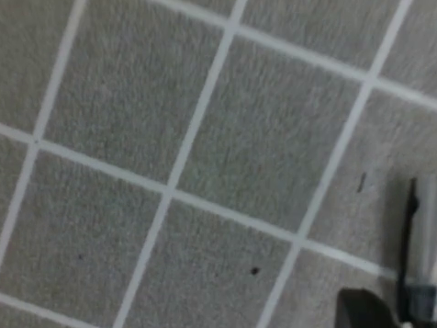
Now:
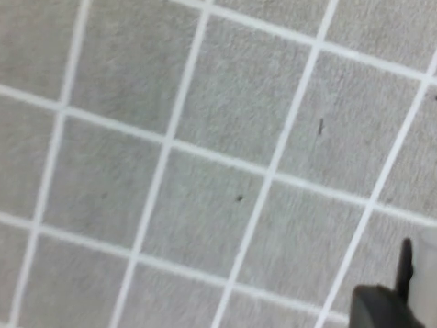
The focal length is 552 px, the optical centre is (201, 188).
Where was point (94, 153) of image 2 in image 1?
[71, 201]
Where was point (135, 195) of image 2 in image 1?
[121, 258]
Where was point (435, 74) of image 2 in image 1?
out of view
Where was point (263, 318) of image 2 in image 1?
out of view
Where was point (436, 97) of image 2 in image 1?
out of view
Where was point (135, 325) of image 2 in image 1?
out of view
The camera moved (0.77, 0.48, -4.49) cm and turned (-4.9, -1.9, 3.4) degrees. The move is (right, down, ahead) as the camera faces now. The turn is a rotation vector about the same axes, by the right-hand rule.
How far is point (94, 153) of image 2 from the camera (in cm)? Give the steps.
Same point in image 1: (71, 201)
Lens distortion: small
Corrected for the turn = (71, 201) rotated by (4.9, 1.9, -3.4) degrees = (90, 161)
Shift in y = 161 - 153 = 8 px, too small to triangulate
Estimated depth: about 19.6 cm
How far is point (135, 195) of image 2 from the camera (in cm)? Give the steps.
Same point in image 1: (121, 258)
Lens distortion: small
Corrected for the turn = (121, 258) rotated by (4.9, 1.9, -3.4) degrees = (143, 214)
Shift in y = 214 - 195 = 19 px
Pixels from centre = 214 - 188 = 26 px
Depth = (focal length * move down - pixels from centre * move ahead) / shift = (552 * 0.48 - 26 * (-4.49)) / 19 = (264.96 - (-116.74)) / 19 = 381.7 / 19 = 20.1 cm
